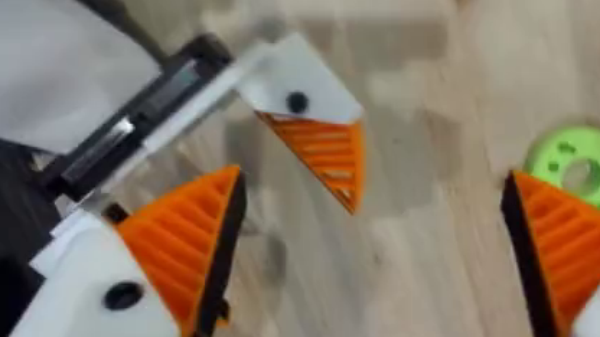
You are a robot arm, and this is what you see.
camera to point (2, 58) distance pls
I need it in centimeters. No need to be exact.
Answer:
18 centimeters.
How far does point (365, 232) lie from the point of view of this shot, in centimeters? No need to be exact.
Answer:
Estimated at 46 centimeters.
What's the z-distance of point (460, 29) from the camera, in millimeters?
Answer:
Roughly 416 millimeters.
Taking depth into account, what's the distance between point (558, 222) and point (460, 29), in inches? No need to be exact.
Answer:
About 12 inches, straight-line.
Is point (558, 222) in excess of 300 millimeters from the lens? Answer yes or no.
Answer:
No
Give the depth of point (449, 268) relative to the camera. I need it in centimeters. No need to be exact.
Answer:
Estimated at 47 centimeters.
